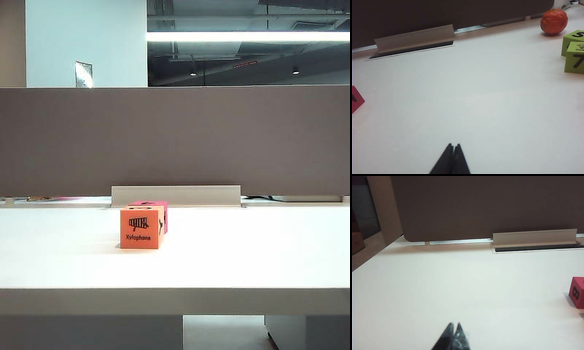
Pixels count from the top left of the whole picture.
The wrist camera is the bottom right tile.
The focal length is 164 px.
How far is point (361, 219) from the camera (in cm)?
314.2
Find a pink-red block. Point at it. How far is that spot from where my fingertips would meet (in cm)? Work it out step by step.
Where the fingertips would meet: pixel (455, 329), depth ≈ 9.5 cm
Pink-red block: pixel (578, 291), depth ≈ 34.5 cm
Forward = object depth - fingertip depth = 34.5 - 9.5 = 25.0 cm
Right of the fingertips ≈ 23.3 cm
Down from the fingertips ≈ 2.1 cm
Distance = sqrt(forward^2 + right^2 + down^2) = sqrt(25.0^2 + 23.3^2 + 2.1^2) = 34.2 cm
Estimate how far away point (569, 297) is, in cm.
38.4
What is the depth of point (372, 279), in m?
0.52
